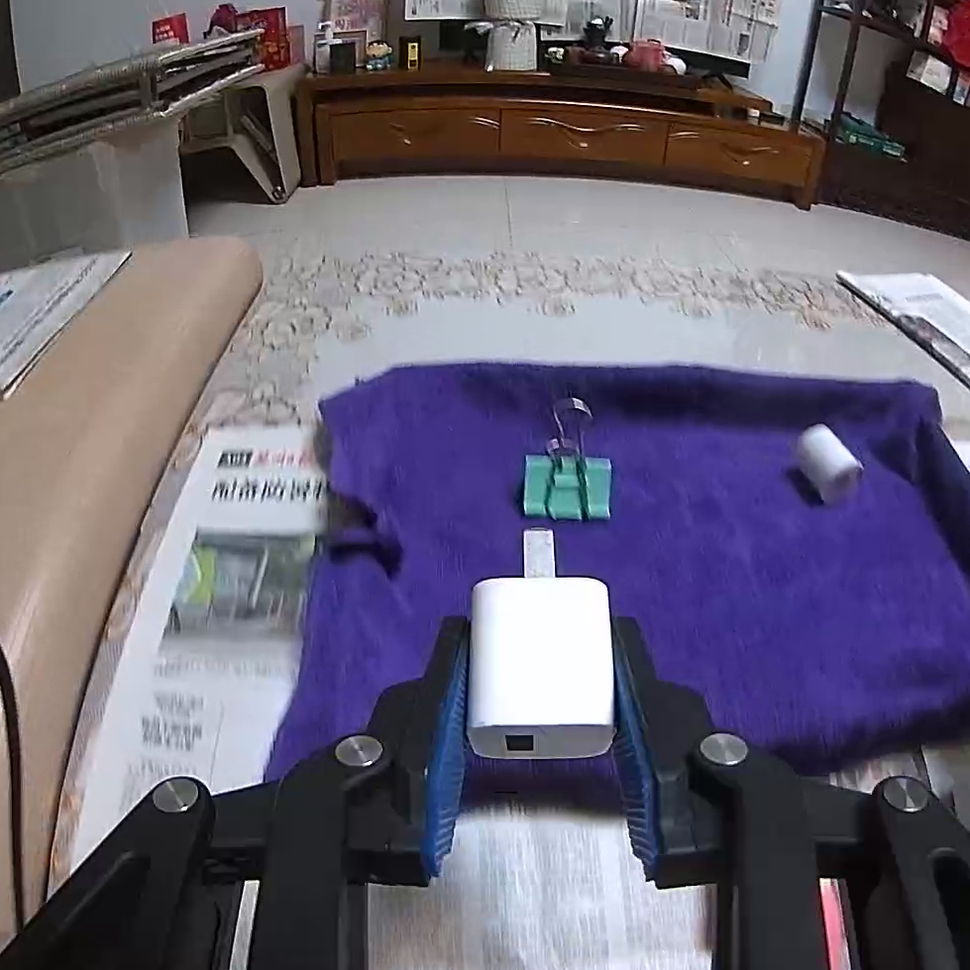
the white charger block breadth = 1.0 in.
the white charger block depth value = 4.0 in.
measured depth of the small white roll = 11.9 in.
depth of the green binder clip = 11.4 in.
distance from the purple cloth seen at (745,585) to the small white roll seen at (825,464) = 3.4 in.
